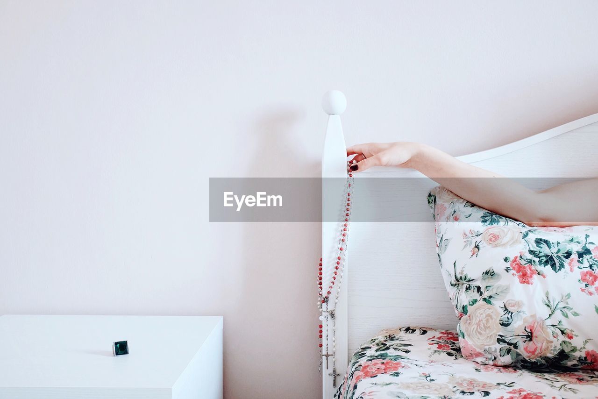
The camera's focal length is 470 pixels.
The bead necklace located at (334, 281) measures 2 inches across.
Along the camera's viewing axis, the bead necklace located at (334, 281) is 36 inches out.
The object referred to as the bead necklace located at (334, 281) is roughly 17 inches long.
